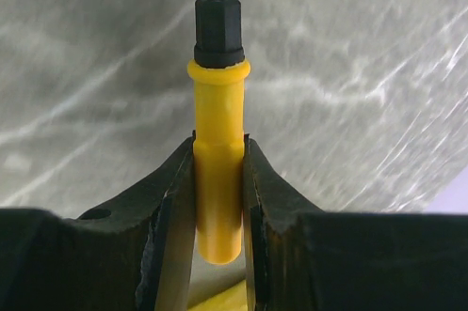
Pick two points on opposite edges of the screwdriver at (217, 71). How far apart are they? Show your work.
Actual size ≈ 1.8 cm
Opposite edges: (188, 71), (250, 71)
Apparent size = 250 − 188 = 62 px
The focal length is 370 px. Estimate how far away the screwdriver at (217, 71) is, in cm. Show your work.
Depth = focal length × actual size ÷ apparent size = 370 × 1.8 ÷ 62 = 10.7 cm
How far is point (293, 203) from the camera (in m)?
0.08
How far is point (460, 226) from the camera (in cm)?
3.4
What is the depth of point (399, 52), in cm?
21.0
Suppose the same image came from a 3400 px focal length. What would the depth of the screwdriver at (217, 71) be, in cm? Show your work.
Depth = focal length × actual size ÷ apparent size = 3400 × 1.8 ÷ 62 = 98.7 cm
